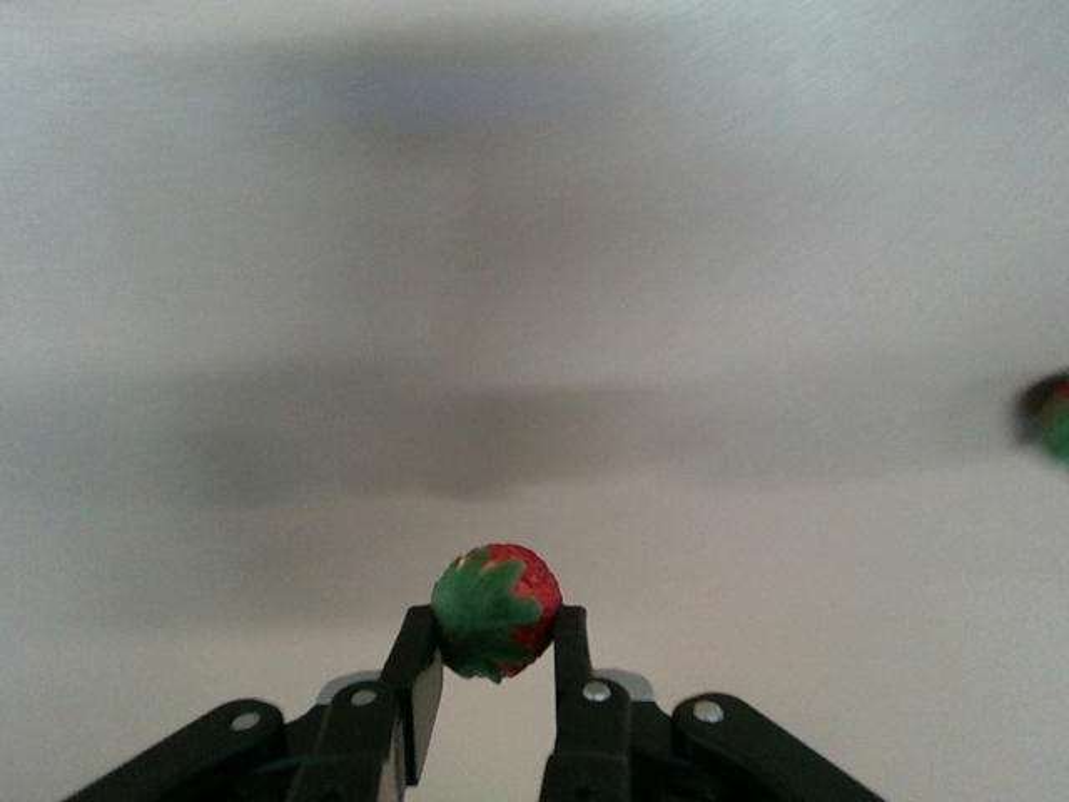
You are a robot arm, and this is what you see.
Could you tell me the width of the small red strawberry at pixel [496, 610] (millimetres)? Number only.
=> 30
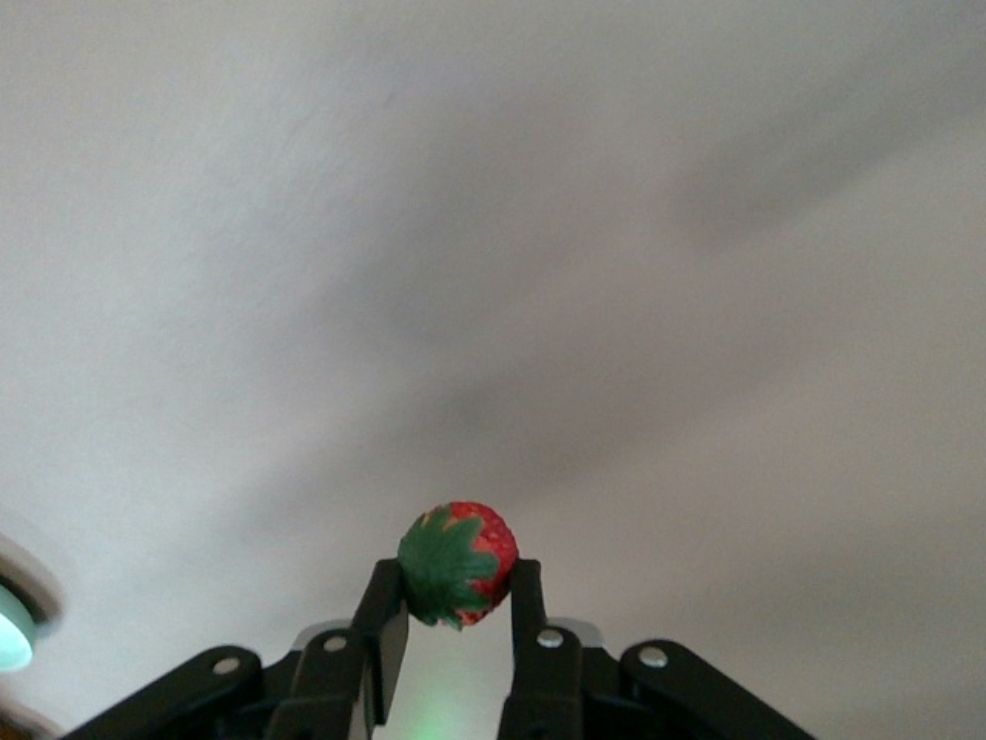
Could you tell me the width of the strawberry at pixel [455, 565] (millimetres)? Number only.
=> 30
